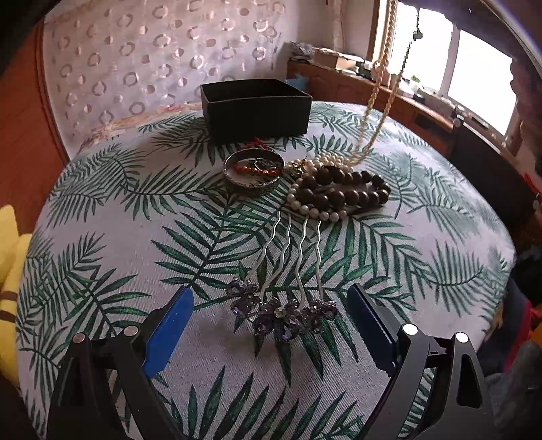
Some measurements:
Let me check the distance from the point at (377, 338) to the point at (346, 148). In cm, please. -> 24.0 cm.
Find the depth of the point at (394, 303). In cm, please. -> 12.0 cm.
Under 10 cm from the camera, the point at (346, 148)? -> No.
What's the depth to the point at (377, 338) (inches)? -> 2.8 in.
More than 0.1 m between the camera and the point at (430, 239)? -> Yes.
